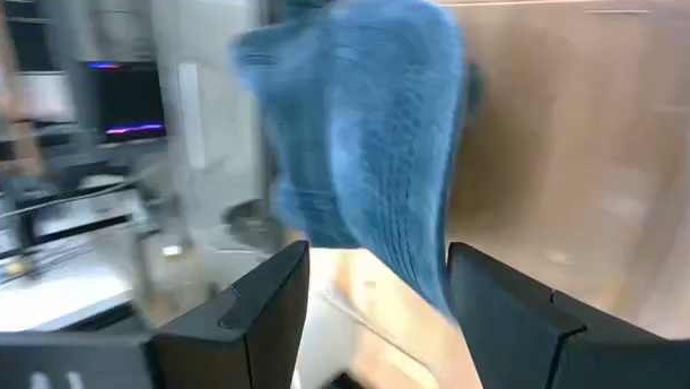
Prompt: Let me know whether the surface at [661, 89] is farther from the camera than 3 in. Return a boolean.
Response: true

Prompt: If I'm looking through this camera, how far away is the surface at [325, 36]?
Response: The depth is 15.4 cm.

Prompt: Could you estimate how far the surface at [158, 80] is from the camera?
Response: Close to 244.5 cm.

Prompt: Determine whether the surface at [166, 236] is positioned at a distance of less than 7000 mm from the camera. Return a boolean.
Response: true

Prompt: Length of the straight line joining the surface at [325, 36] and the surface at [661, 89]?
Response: The distance is about 14.1 cm.

